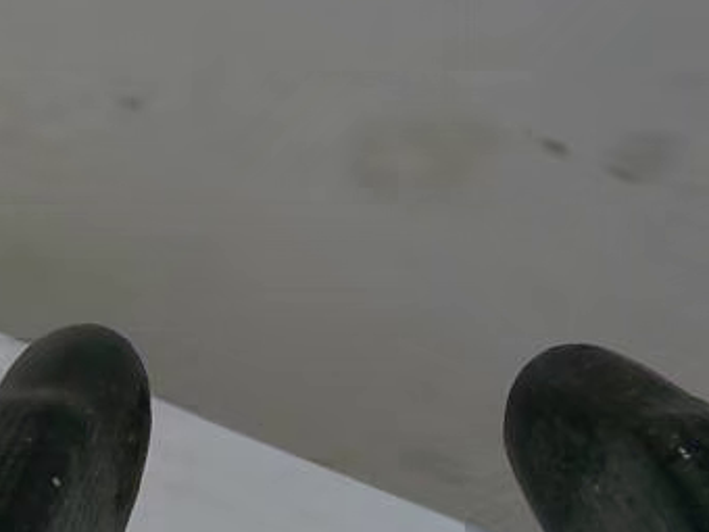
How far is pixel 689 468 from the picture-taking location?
72 mm

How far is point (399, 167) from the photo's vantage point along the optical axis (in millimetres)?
475

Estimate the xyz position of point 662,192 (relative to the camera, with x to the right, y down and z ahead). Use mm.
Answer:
(148, -35, 430)

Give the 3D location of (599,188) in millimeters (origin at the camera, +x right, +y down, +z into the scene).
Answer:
(121, -38, 440)

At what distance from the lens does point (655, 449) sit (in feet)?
0.245

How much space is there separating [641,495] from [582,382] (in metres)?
0.017

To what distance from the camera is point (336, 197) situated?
493mm

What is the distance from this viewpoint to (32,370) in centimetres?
8.5

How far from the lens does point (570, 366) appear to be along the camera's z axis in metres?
0.095

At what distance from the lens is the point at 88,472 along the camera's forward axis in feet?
0.235

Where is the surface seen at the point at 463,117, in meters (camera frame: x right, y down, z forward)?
(0.056, -0.077, 0.456)

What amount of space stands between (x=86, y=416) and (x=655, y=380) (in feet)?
0.182

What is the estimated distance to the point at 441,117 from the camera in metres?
0.460

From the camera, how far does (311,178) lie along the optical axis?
1.628 feet

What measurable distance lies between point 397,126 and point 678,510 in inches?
16.19
